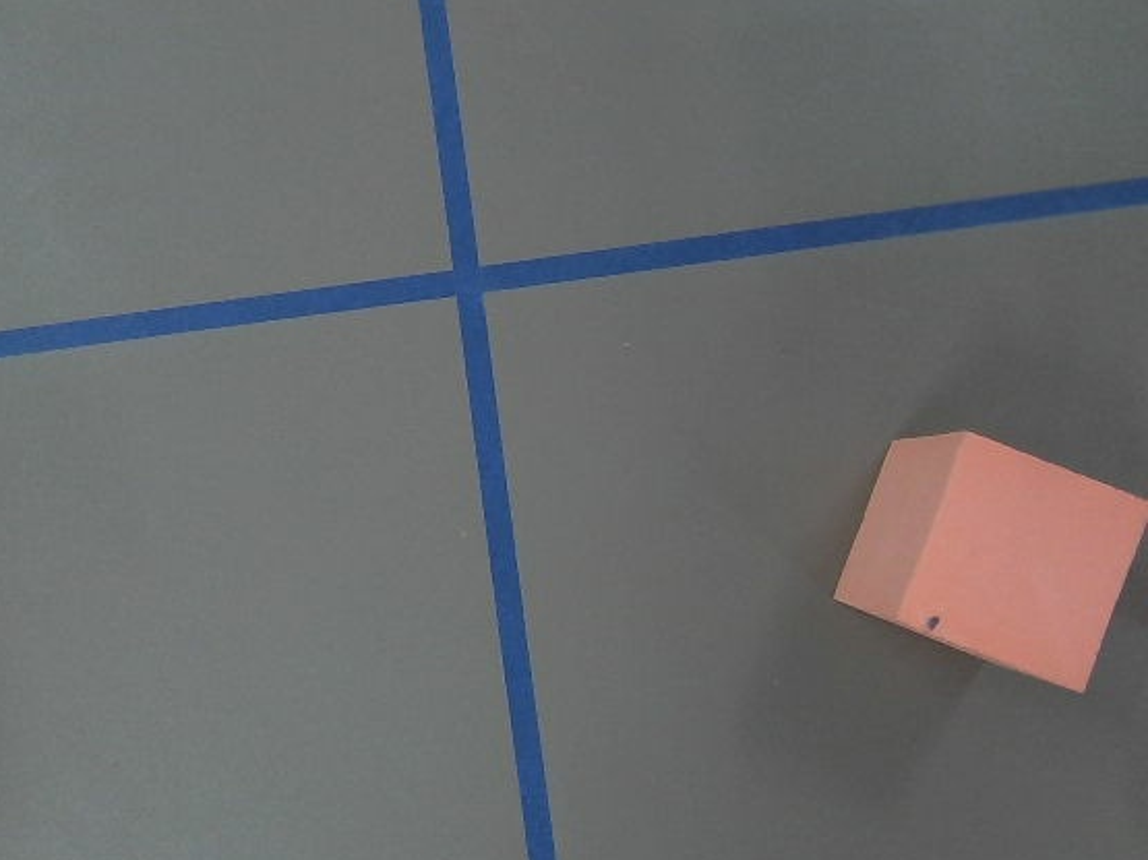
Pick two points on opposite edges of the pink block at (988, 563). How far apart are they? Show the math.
Actual span ≈ 6.2 cm
Endpoints: (957, 646), (1030, 455)
Apparent span = √((1030 - 957)² + (646 - 455)²) = 204 px
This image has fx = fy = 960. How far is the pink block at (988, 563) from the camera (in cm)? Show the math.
Distance from the camera = focal length · actual span / apparent span = 960 · 6.2 / 204 = 29.2 cm
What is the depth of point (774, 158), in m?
0.356
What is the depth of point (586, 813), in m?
0.352
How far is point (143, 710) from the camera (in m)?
0.359
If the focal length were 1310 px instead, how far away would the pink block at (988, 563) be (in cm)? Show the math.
Distance from the camera = focal length · actual span / apparent span = 1310 · 6.2 / 204 = 39.8 cm
